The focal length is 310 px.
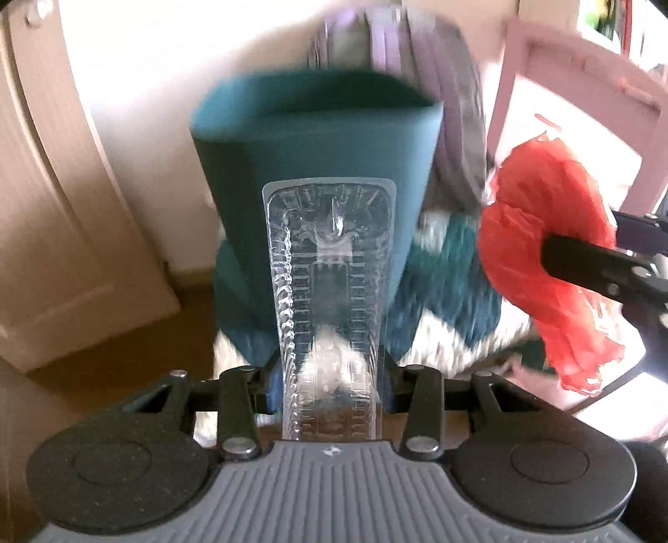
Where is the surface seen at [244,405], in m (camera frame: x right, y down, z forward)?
(-0.023, 0.032, 0.074)

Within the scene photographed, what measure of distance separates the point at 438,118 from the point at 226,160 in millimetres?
176

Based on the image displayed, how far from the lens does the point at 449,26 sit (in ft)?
1.415

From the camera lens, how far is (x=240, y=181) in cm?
23.3

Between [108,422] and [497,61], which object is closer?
[108,422]

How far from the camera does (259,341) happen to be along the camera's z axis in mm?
396

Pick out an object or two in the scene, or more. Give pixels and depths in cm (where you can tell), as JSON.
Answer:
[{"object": "teal bin", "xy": [316, 138], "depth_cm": 20.9}, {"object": "ribbed transparent tray", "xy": [330, 300]}]

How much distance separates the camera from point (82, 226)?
0.542m

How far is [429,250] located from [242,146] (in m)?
0.381

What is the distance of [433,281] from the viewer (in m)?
0.465

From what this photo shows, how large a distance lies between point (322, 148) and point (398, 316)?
27.0cm

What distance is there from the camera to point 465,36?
0.502 metres

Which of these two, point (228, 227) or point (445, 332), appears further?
point (445, 332)

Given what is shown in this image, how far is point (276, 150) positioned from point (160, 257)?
2.523 feet

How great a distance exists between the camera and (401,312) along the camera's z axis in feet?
1.398

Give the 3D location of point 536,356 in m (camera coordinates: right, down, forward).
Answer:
(0.415, 0.151, 0.530)

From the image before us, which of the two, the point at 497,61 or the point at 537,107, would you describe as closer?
the point at 497,61

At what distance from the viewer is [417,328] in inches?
16.13
